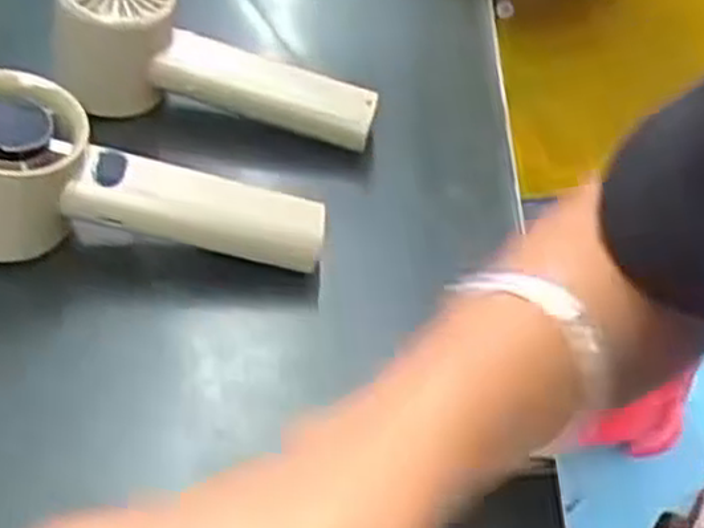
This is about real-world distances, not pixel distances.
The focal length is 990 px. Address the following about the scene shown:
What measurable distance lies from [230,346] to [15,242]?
0.098 m

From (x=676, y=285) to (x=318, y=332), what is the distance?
152 millimetres

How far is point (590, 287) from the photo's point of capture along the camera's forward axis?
0.323m

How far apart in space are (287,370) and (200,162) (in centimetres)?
13.8

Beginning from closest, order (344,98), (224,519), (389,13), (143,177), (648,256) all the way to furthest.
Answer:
(224,519), (648,256), (143,177), (344,98), (389,13)

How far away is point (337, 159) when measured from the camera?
1.566 ft

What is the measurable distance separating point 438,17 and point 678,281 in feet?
1.318

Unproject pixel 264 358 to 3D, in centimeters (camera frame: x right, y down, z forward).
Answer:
(-3.5, 3.8, 39.8)

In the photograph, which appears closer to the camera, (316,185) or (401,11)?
(316,185)

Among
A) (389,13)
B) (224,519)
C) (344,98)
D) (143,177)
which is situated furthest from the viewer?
(389,13)

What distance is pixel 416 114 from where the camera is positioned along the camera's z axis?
29.98 inches

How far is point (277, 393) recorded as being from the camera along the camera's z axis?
0.387 metres

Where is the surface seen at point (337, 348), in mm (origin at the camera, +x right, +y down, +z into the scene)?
(-6, 36, 421)

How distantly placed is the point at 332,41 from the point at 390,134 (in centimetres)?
10.5

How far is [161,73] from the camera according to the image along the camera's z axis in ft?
1.531

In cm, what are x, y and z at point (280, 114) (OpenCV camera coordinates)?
(-3.4, -7.2, 47.4)

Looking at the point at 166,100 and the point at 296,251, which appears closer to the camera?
the point at 296,251

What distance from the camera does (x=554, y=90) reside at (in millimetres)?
711

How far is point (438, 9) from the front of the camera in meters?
0.683

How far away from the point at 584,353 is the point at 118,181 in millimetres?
197

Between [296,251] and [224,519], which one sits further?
[296,251]

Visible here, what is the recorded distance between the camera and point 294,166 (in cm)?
48.2

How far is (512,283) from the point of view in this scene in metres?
0.327
